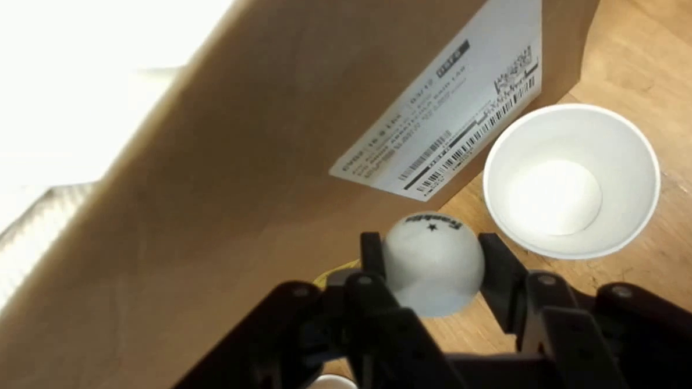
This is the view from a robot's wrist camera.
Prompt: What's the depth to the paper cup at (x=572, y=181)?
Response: 0.308 meters, roughly.

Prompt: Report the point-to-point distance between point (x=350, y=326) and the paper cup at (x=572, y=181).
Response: ~0.257 meters

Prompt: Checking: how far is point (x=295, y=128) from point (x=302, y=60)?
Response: I get 0.024 meters.

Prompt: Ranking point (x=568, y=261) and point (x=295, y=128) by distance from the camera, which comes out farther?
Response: Point (x=568, y=261) is the more distant one.

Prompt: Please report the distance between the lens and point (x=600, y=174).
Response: Its depth is about 0.290 meters.

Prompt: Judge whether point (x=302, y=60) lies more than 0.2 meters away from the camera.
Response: no

